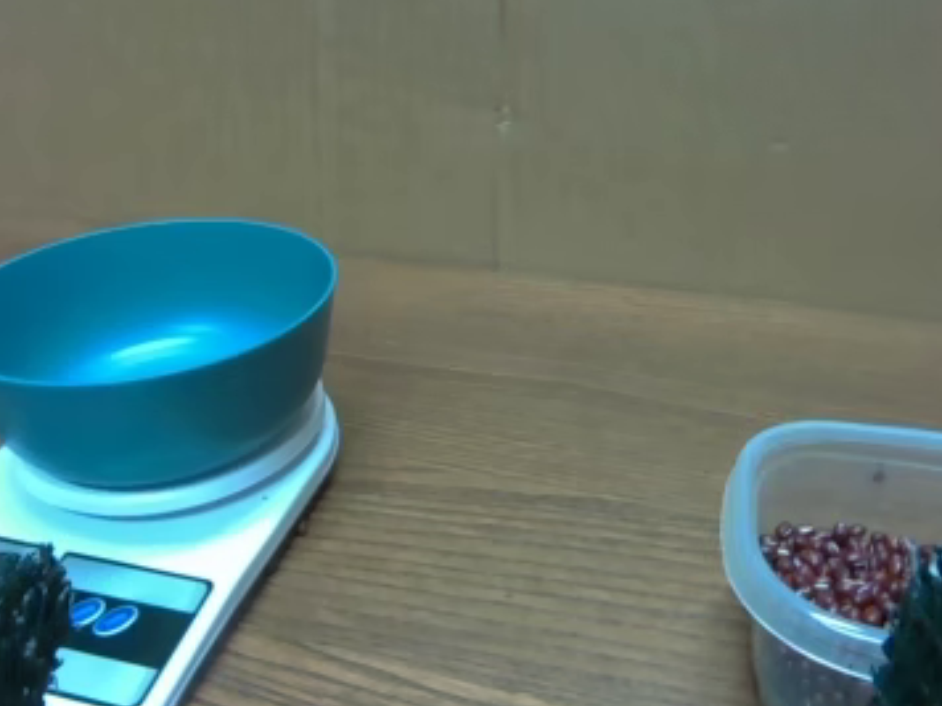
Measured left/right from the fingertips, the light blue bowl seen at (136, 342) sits 7.3 inches to the left.
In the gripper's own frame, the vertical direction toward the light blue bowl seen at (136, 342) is down.
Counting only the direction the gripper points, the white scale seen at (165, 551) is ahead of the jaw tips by 7.7 inches.
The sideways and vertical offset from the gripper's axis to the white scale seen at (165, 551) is 5.1 inches to the left and 6.6 inches down.
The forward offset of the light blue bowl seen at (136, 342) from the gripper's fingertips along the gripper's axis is 12.7 inches.
